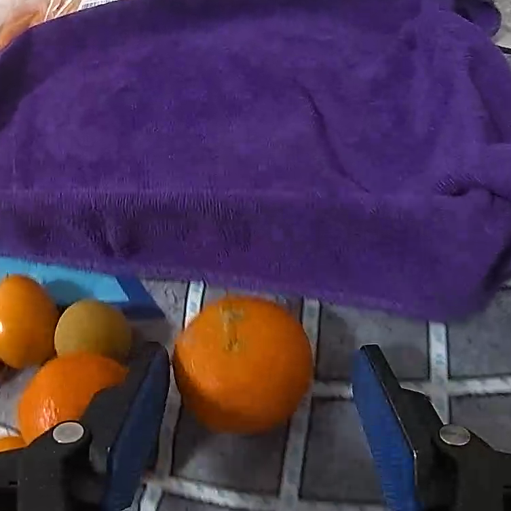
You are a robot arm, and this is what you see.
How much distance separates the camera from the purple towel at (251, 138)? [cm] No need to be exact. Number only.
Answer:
19
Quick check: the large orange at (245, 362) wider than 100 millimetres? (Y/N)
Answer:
N.
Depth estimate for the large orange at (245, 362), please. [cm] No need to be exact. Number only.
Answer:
10
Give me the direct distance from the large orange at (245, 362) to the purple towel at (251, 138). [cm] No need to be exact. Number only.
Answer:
12
